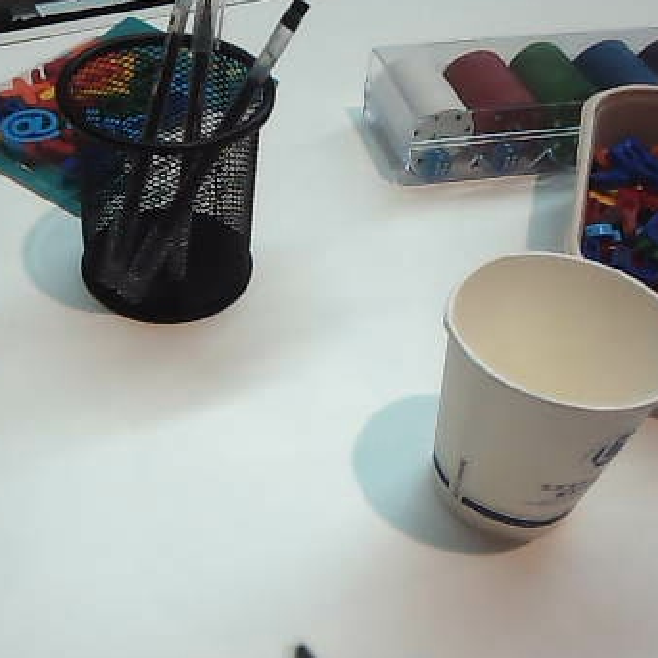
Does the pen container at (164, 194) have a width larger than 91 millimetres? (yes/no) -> no
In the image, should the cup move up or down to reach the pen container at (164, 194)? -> up
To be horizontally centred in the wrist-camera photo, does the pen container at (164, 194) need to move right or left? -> right
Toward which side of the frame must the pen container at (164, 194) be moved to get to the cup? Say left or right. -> right
